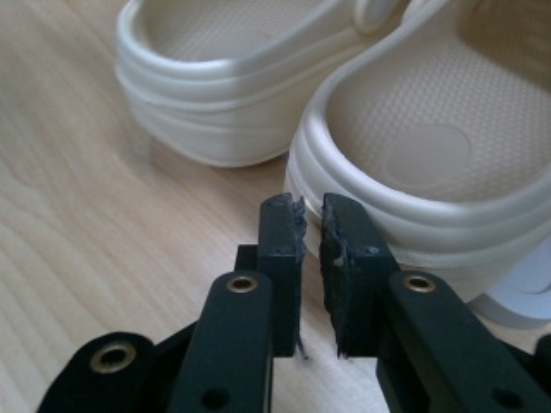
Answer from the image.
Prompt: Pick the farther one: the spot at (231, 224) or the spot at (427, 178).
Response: the spot at (231, 224)

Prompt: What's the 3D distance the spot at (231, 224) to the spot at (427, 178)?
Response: around 8.7 cm

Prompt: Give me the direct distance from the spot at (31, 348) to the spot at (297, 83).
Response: around 14.2 cm

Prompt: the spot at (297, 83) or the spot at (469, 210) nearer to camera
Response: the spot at (469, 210)

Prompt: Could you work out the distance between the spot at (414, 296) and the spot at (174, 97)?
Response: around 10.8 cm

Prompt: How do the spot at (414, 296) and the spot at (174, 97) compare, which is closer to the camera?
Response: the spot at (414, 296)

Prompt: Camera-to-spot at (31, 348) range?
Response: around 13.9 cm

